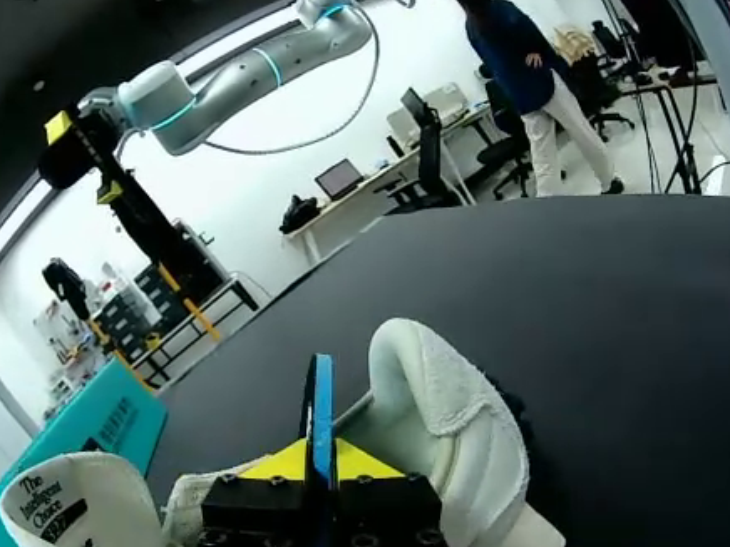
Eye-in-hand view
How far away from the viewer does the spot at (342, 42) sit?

0.611 m

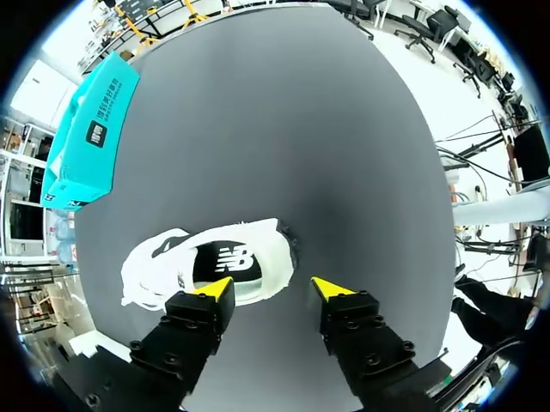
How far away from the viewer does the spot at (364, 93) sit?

0.254 m

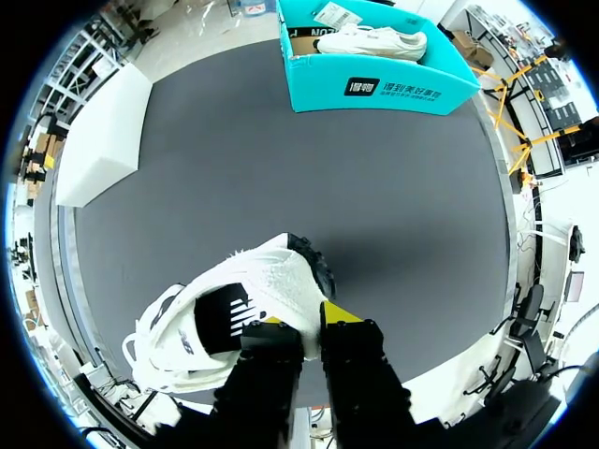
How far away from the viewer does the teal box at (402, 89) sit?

0.277 m

